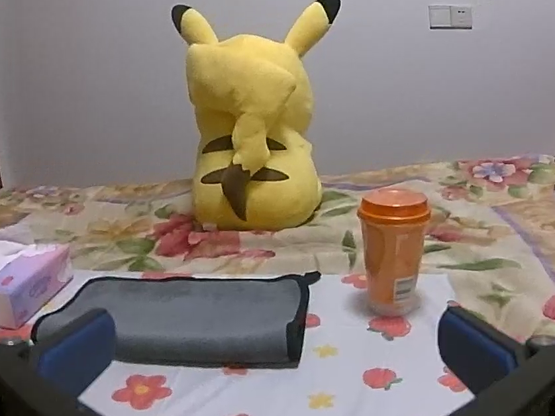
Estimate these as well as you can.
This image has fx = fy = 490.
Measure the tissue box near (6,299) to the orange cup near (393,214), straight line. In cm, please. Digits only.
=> 46
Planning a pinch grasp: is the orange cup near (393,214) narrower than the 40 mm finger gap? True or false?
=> False.
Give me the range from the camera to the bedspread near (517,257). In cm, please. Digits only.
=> 69
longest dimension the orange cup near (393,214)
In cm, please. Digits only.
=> 14
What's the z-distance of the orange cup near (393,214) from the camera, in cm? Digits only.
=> 51
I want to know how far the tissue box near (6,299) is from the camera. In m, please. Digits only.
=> 0.52
